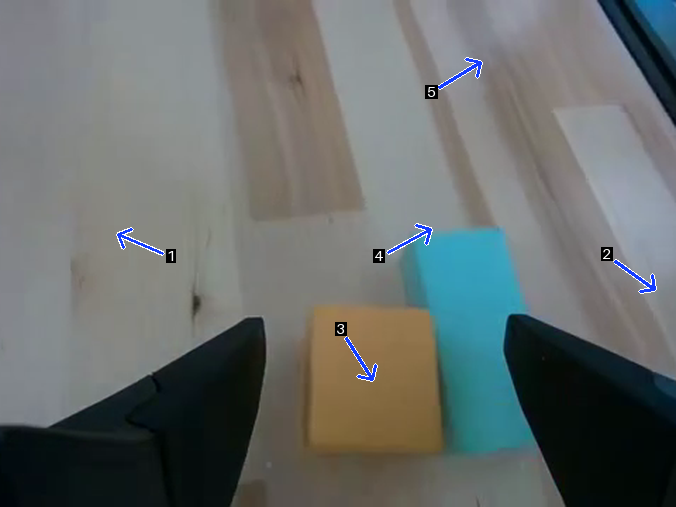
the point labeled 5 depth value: 190 mm.
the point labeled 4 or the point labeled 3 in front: The point labeled 3.
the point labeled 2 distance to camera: 150 mm.
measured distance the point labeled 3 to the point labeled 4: 67 mm.
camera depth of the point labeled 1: 137 mm.
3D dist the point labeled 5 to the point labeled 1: 155 mm.
